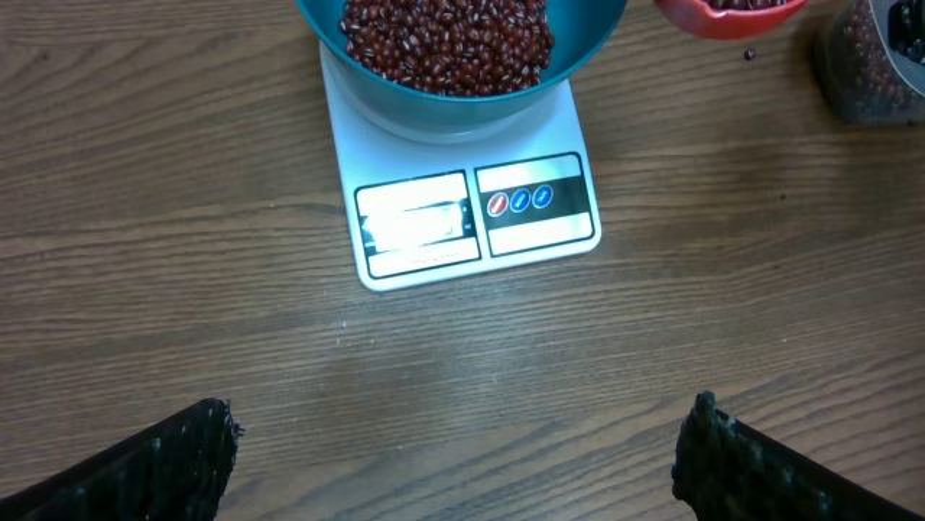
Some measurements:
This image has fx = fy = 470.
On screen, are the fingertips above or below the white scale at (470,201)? below
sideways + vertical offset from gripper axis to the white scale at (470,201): 4mm to the right, then 21mm down
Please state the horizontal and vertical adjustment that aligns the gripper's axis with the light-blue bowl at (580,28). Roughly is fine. 66mm to the right, then 75mm up
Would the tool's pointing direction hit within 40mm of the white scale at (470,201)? yes
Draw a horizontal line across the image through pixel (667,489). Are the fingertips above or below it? above
